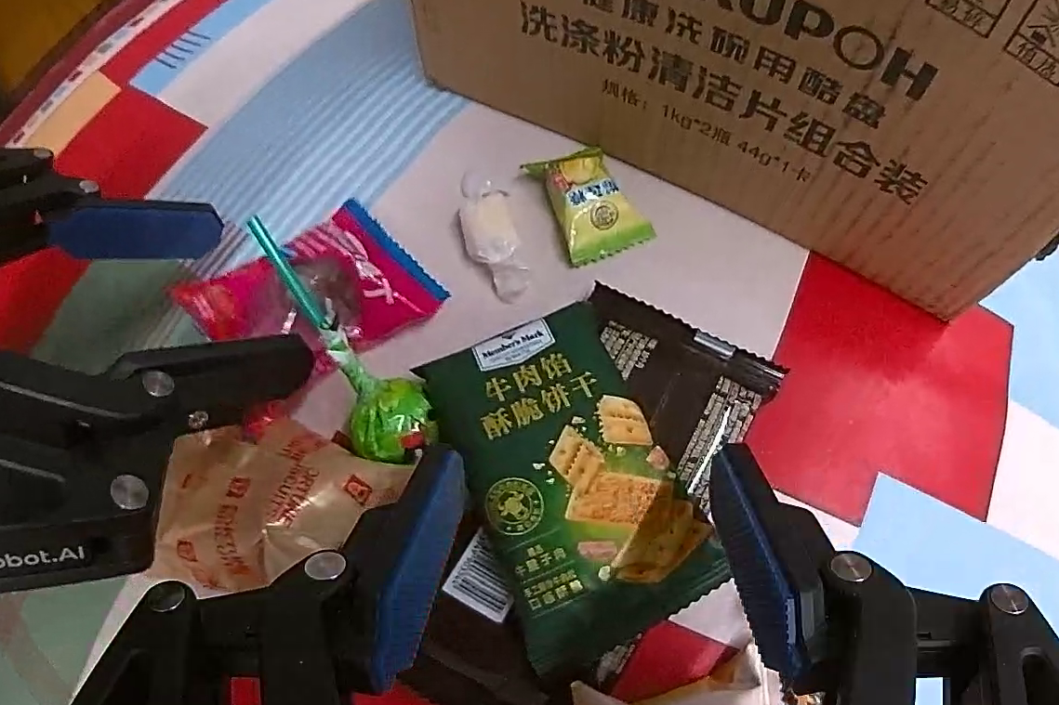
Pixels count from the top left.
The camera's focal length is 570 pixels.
- width of the green cracker packet at pixel (602, 540) (centimetres): 4.5
- the black packet at pixel (699, 389) to the green cracker packet at pixel (602, 540) straight line (centimetres): 5.1
- closer to viewer the black packet at pixel (699, 389) vs the green cracker packet at pixel (602, 540): green cracker packet
